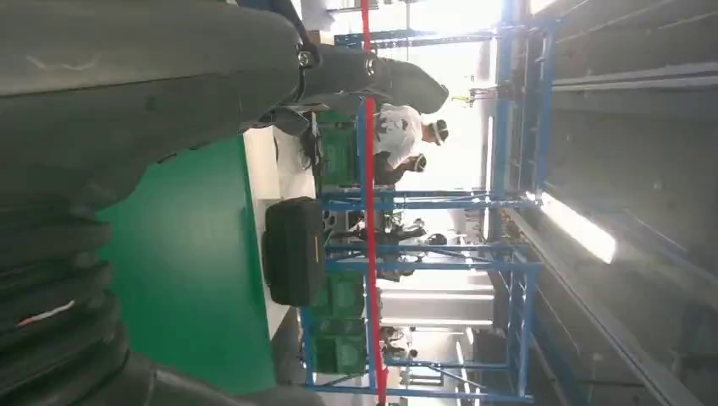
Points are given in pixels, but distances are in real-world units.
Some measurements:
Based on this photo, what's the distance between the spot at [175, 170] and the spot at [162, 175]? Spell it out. three centimetres
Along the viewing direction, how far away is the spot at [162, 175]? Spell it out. fifty-one centimetres
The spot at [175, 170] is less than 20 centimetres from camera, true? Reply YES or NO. NO
